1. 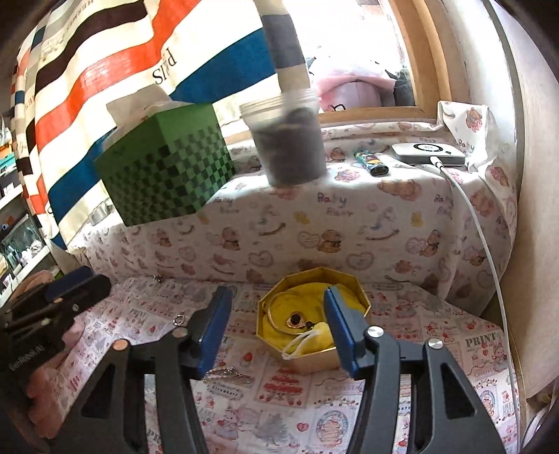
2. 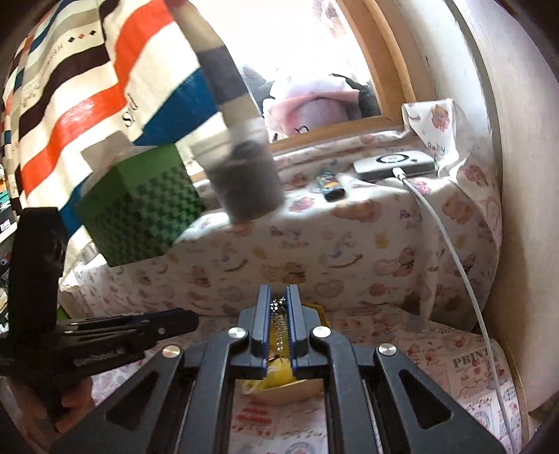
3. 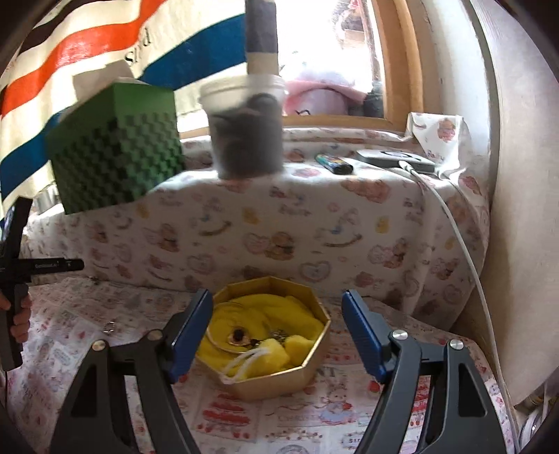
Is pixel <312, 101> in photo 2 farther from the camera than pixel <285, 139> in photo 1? Yes
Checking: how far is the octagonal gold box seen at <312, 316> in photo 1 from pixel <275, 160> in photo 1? 183 mm
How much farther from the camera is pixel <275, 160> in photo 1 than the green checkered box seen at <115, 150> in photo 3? 74 mm
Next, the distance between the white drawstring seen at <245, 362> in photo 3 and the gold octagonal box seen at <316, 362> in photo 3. 60 mm
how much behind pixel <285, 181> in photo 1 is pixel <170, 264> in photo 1 118 mm
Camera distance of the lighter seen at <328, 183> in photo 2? 234 mm
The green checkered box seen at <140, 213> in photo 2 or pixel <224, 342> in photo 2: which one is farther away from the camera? The green checkered box seen at <140, 213> in photo 2
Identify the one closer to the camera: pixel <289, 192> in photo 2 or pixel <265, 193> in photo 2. Pixel <265, 193> in photo 2
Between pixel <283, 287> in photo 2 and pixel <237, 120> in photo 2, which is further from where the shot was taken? Pixel <283, 287> in photo 2
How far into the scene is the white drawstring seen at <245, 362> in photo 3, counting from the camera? 123 mm
